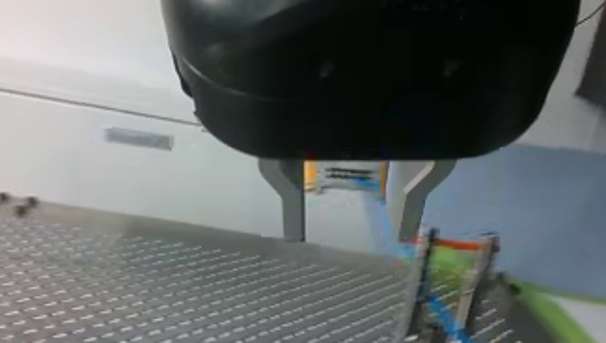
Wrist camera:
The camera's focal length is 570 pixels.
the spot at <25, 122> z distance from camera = 1.04 metres
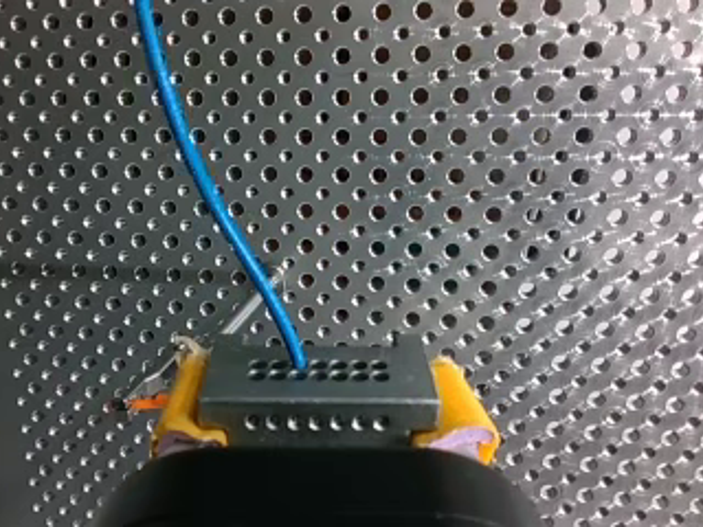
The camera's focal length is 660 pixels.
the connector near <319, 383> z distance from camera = 0.11 metres
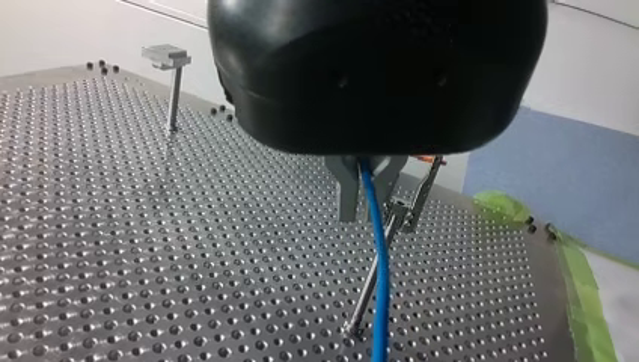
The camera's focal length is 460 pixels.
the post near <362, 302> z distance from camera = 0.37 metres
